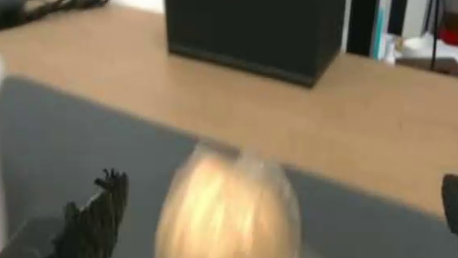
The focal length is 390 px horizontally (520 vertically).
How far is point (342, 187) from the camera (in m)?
0.294
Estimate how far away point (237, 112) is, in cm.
38.0
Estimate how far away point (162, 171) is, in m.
0.302
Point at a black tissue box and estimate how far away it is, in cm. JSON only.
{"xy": [267, 19], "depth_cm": 41.4}
